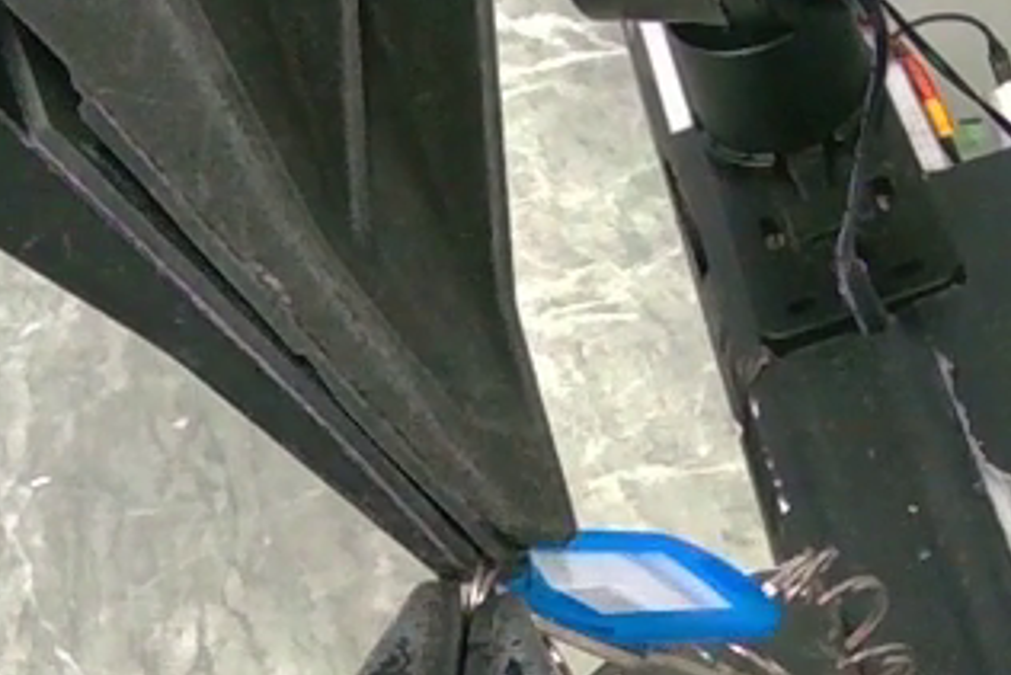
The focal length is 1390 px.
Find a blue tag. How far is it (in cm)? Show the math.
Location: (635, 590)
Opposite edges: (644, 532), (644, 651)
Size in the image = 651 - 532 = 119 px
Actual size ≈ 1.4 cm
Depth = focal length × actual size / size in the image = 1390 × 1.4 / 119 = 16.4 cm
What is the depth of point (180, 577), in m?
0.509
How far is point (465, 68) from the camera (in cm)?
16.3
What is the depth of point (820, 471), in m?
0.432
